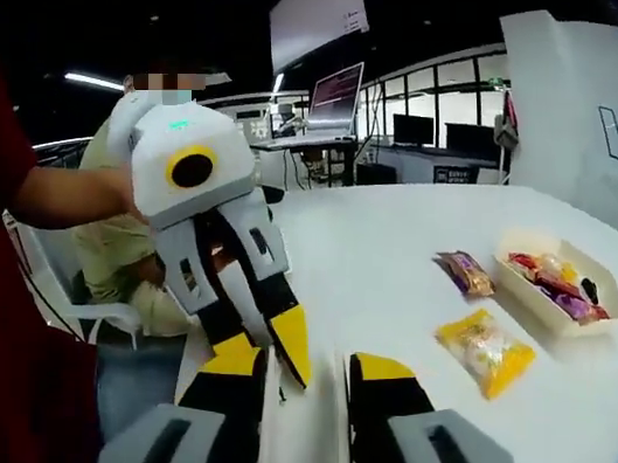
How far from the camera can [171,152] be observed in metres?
0.102

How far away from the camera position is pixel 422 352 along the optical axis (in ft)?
0.485

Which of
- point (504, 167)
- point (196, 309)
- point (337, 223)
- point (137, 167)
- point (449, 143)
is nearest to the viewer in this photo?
point (137, 167)

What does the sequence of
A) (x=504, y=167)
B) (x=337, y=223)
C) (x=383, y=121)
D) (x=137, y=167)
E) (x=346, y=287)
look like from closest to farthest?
(x=137, y=167)
(x=346, y=287)
(x=337, y=223)
(x=504, y=167)
(x=383, y=121)

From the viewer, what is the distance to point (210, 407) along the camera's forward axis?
0.179 feet

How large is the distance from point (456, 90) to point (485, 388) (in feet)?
13.656

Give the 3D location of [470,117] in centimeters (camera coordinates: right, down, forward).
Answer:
(234.6, -167.7, 273.5)

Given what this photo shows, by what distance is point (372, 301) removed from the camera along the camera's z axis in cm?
21.0

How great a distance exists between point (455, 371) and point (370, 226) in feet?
0.879

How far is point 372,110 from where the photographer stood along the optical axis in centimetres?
484.8

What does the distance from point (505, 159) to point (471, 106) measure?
1367 mm

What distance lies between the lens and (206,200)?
0.139m

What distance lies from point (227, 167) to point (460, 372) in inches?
7.86

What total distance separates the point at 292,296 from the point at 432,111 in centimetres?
447.3

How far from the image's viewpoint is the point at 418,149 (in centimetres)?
230.9

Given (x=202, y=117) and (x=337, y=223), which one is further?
(x=337, y=223)

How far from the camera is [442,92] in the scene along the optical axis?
10.265 feet

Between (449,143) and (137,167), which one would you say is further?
(449,143)

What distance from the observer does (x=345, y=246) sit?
31.4 centimetres

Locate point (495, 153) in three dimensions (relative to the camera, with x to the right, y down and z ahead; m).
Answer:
(2.123, -0.903, 2.098)

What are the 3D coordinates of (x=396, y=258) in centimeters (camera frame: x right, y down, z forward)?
(10.4, 3.2, 27.8)

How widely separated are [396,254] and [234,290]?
7.61 inches

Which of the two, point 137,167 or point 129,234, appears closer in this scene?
point 137,167
